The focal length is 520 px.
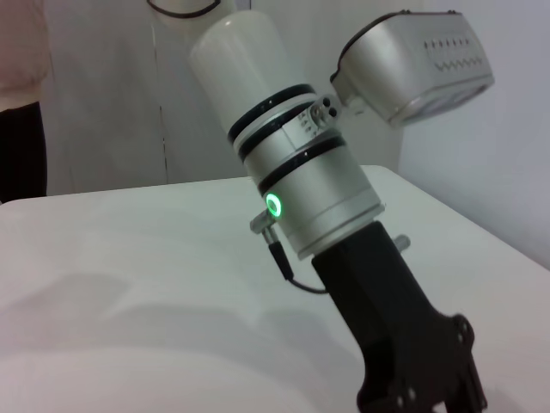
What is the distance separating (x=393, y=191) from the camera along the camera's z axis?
0.775 metres

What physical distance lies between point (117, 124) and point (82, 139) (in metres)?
0.111

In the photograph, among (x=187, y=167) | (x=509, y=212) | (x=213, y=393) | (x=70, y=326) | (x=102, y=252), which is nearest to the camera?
(x=213, y=393)

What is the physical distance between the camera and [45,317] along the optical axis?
475 millimetres

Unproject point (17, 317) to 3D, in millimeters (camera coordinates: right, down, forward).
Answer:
(-237, 99, 473)

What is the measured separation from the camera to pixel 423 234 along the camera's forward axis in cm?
65.3

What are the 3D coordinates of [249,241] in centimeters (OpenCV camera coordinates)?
(-3.7, 4.0, 62.0)

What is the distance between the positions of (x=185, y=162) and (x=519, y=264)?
3.681 feet

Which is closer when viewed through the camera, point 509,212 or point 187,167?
point 509,212

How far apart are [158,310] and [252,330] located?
3.67 inches

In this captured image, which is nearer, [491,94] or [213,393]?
[213,393]

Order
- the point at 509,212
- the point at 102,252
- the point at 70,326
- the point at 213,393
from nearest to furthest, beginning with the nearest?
the point at 213,393, the point at 70,326, the point at 102,252, the point at 509,212

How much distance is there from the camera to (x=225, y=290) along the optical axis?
524 millimetres

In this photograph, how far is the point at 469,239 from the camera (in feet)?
2.115

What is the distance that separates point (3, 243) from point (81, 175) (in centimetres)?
99.3

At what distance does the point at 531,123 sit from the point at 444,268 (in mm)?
210

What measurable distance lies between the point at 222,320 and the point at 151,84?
1098 mm

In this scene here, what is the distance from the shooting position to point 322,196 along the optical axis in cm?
28.5

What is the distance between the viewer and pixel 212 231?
2.092 feet

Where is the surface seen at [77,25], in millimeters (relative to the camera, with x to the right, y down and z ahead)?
(-525, -473, 1360)

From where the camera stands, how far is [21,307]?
48.6 centimetres

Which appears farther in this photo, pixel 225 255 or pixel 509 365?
pixel 225 255

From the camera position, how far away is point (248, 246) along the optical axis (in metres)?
0.609
